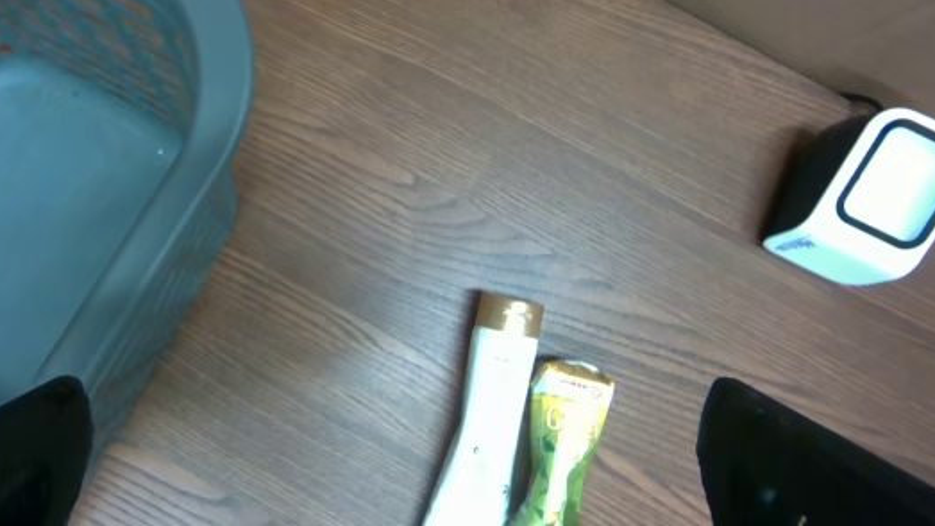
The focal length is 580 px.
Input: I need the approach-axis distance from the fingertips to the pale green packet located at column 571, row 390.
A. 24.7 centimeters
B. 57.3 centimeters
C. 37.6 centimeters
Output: A.
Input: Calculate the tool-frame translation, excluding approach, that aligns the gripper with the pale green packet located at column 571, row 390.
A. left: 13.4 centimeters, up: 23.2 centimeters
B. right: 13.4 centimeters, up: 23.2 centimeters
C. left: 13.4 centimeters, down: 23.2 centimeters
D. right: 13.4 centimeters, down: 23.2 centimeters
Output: D.
